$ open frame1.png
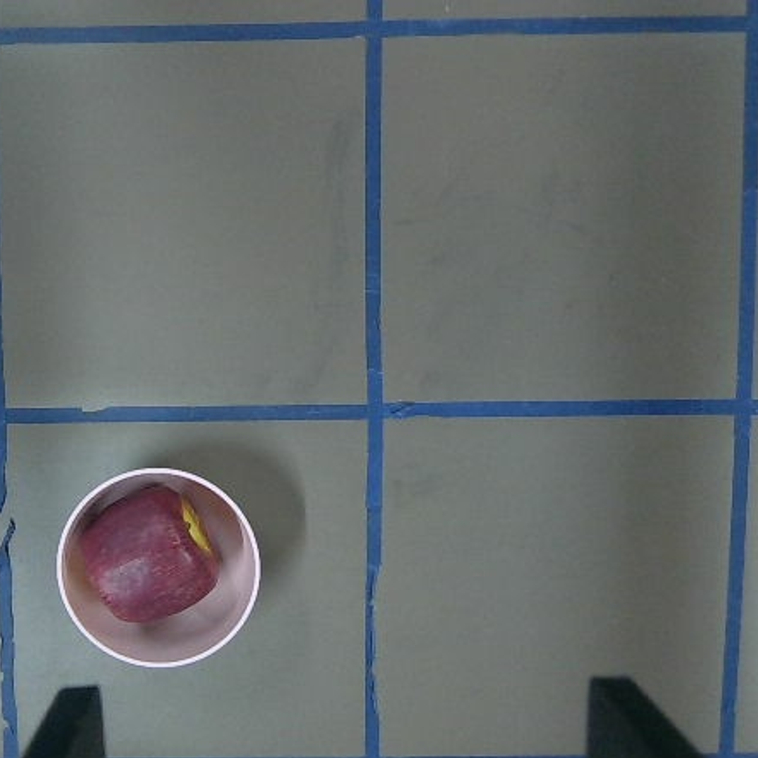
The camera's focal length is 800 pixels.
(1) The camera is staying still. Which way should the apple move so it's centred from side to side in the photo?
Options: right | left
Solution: right
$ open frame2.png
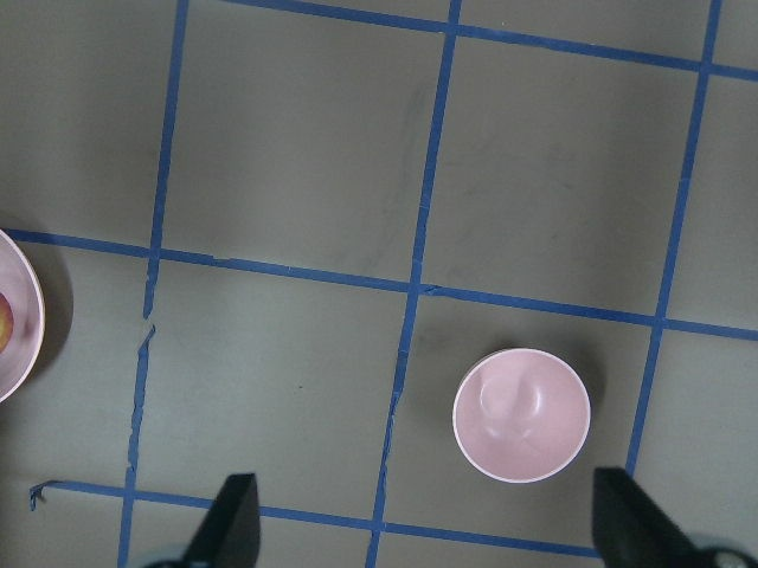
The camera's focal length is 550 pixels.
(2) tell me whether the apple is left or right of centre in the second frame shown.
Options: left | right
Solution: left
